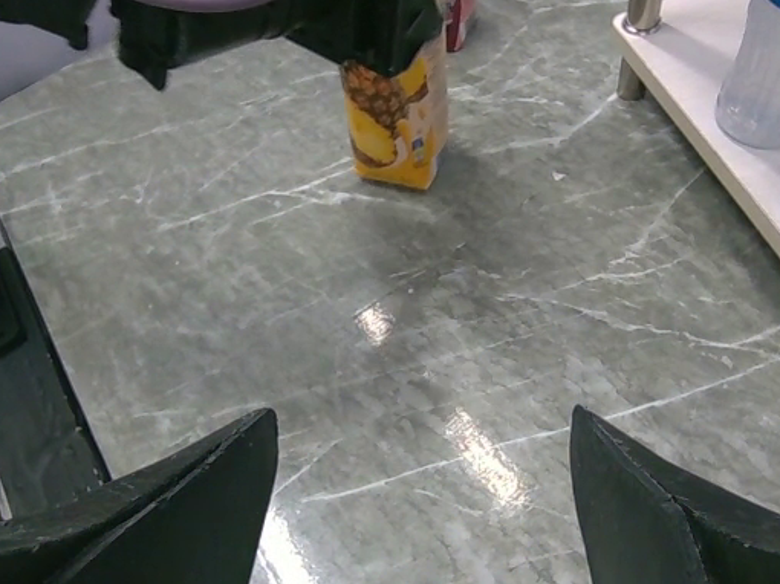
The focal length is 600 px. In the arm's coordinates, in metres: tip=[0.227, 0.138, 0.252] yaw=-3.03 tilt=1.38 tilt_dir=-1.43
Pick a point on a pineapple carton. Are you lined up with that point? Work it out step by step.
Pineapple carton: at (396, 115)
Where the gripper would land if it went straight down: (490, 575)
Error right in the image ~ -0.052 m
Error up in the image ~ 0.304 m
Image right, in the arm's axes = (cos(yaw), sin(yaw)) = (cos(-3.03), sin(-3.03)) = (-0.994, -0.111)
Image up, in the arm's axes = (-sin(yaw), cos(yaw)) = (0.111, -0.994)
Move = error right * image right + error up * image up = -0.052 * (-0.994, -0.111) + 0.304 * (0.111, -0.994) = (0.085, -0.296) m
Goal = tip + move = (0.227, 0.138) + (0.085, -0.296) = (0.312, -0.158) m
Length of the move = sqrt(0.085**2 + (-0.296)**2) = 0.308 m
Lined up (within 0.02 m)? 0.308 >= 0.02, so no
